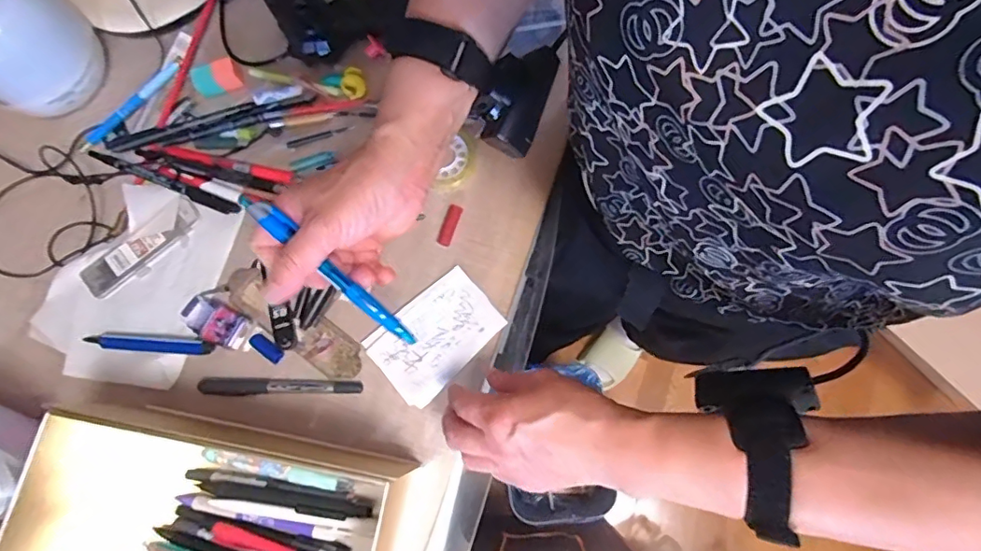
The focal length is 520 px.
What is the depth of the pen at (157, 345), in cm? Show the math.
Opposite edges: (83, 339), (214, 347)
Actual span across the line of sight ≈ 11.3 cm
Apparent span = √((214 − 83)² + (347 − 339)²) = 131 px
Depth = focal length × actual span / apparent span = 520 × 11.3 / 131 = 44.9 cm
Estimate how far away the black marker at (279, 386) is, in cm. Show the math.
Opposite edges: (197, 386), (363, 386)
Actual span across the line of sight ≈ 14.1 cm
Apparent span = 363 − 197 = 166 px
Depth = focal length × actual span / apparent span = 520 × 14.1 / 166 = 44.2 cm
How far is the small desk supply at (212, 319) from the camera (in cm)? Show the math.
Opposite edges: (186, 304), (246, 342)
Actual span across the line of sight ≈ 6.2 cm
Apparent span = √((246 − 186)² + (342 − 304)²) = 71 px
Depth = focal length × actual span / apparent span = 520 × 6.2 / 71 = 45.4 cm
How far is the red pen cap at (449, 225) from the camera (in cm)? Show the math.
Opposite edges: (457, 204), (441, 245)
Actual span across the line of sight ≈ 4.1 cm
Apparent span = √((457 − 441)² + (245 − 204)²) = 44 px
Depth = focal length × actual span / apparent span = 520 × 4.1 / 44 = 48.5 cm
